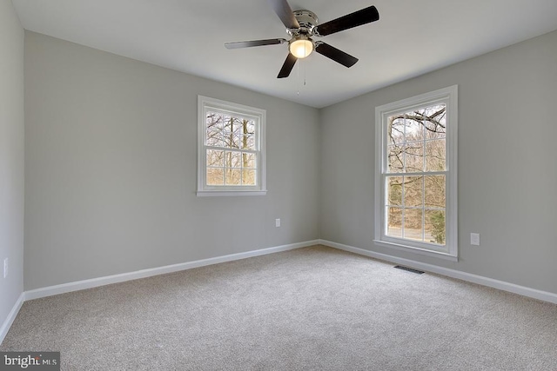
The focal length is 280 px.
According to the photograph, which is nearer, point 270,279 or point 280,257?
point 270,279

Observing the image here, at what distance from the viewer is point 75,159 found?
2.72m

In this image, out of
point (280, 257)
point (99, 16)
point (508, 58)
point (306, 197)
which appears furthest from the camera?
point (306, 197)

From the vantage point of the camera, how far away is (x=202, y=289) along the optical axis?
9.09 feet

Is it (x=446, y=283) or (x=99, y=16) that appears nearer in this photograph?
(x=99, y=16)

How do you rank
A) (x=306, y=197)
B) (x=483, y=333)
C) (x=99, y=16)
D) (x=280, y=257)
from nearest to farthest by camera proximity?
(x=483, y=333) → (x=99, y=16) → (x=280, y=257) → (x=306, y=197)

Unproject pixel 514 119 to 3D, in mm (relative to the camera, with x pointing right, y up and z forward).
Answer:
(2319, 649, 2717)

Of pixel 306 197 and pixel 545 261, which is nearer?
pixel 545 261

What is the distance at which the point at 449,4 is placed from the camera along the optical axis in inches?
83.4

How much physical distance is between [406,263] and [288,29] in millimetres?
3115

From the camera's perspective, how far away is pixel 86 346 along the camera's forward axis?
5.82 ft

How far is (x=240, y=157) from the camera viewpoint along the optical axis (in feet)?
13.1

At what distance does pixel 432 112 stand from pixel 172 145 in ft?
10.6

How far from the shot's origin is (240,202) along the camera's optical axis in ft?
13.0

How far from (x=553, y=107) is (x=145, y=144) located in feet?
13.3

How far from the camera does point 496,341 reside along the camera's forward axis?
1852 millimetres

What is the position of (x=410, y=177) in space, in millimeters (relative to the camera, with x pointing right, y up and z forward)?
(1768, 105, 3711)

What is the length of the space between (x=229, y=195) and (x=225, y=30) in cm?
205

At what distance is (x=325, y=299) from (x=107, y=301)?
1956mm

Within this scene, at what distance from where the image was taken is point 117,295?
2598 millimetres

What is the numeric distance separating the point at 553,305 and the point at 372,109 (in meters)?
2.91

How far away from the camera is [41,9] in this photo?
7.29 ft

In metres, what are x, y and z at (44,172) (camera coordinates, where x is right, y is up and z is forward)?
(-2.17, 0.12, 2.57)
